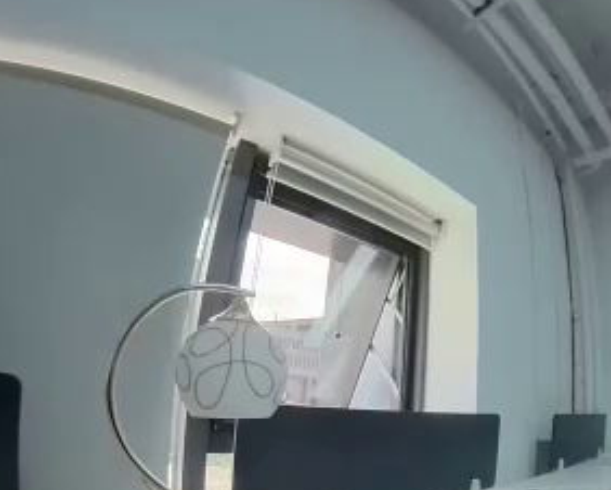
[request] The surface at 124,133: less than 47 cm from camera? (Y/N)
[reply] N
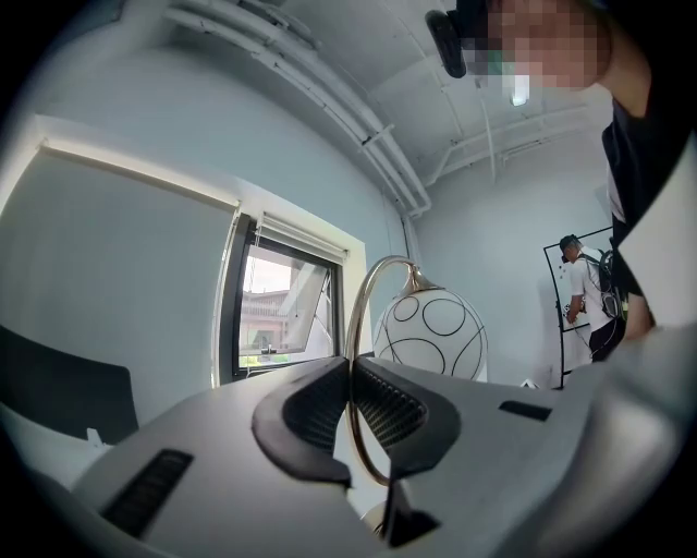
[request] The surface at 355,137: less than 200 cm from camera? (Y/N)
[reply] Y
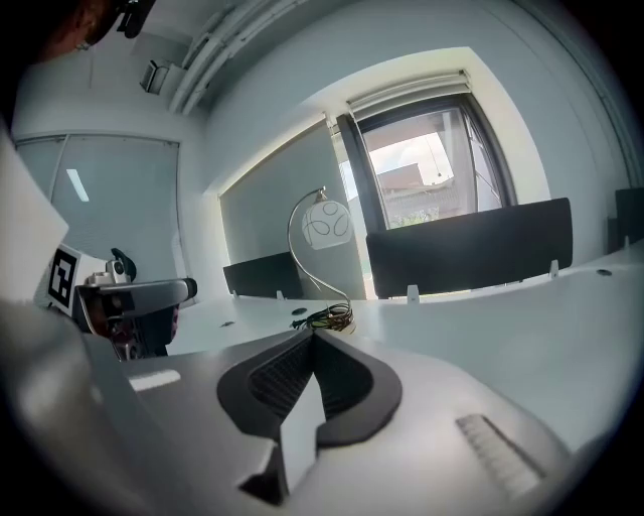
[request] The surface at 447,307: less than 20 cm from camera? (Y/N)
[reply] N
